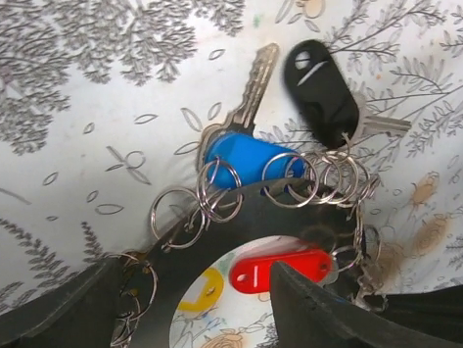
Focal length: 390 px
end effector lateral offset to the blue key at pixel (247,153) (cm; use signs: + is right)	2.0
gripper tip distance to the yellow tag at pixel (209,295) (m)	0.038
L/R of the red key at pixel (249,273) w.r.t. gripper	right
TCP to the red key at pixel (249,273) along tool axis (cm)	1.6
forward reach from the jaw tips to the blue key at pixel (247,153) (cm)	3.4
